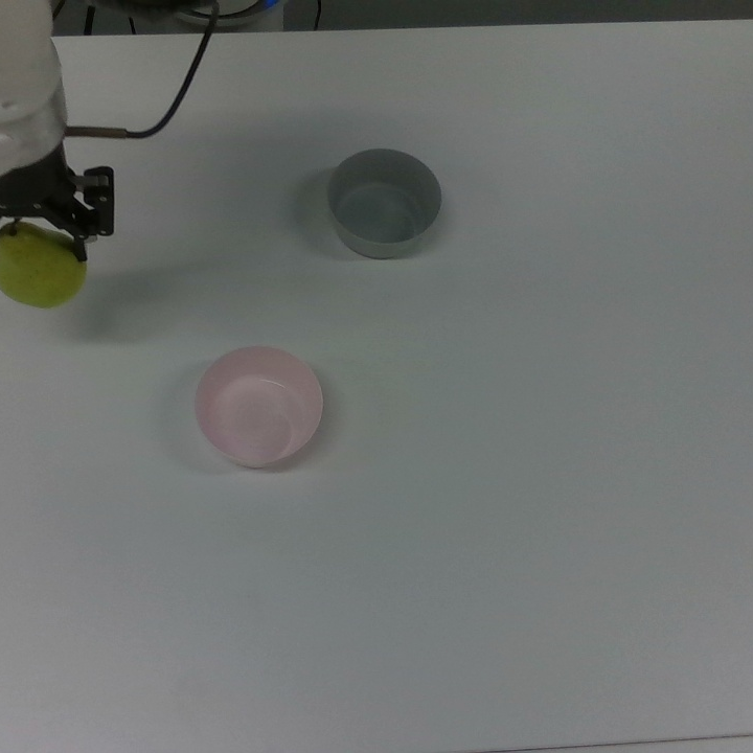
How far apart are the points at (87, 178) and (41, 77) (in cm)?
14.0
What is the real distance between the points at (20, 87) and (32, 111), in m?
0.02
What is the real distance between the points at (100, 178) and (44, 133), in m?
0.10
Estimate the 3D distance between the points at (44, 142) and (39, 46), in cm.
8.3
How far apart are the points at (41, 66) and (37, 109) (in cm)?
2.8
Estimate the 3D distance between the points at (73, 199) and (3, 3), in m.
0.25
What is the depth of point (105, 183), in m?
0.72
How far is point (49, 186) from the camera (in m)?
0.68
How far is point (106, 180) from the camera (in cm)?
71.9
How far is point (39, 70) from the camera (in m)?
0.58
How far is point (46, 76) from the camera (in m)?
0.59
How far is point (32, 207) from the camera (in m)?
0.71
